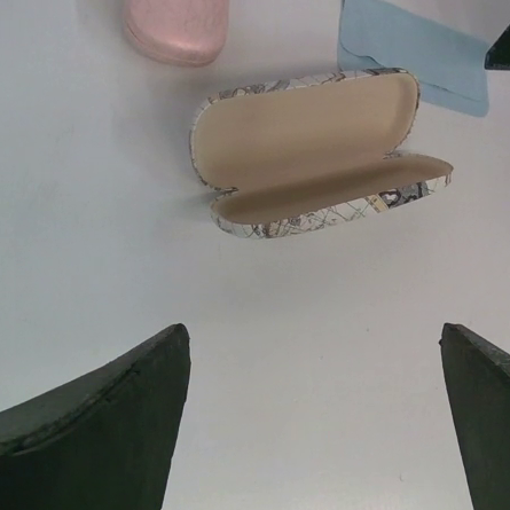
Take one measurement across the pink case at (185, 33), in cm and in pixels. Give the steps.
Real size ≈ 5.7 cm
Edge pixels: (127, 33), (226, 33)
Size in pixels = 226 - 127 = 99 px
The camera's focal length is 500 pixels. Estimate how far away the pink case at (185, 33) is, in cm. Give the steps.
Depth = focal length · real size / size in pixels = 500 · 5.7 / 99 = 28.8 cm
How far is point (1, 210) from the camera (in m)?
0.256
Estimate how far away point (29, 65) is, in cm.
27.6
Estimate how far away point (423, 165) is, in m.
0.327
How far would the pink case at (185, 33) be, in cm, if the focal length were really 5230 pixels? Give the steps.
Depth = focal length · real size / size in pixels = 5230 · 5.7 / 99 = 301.1 cm
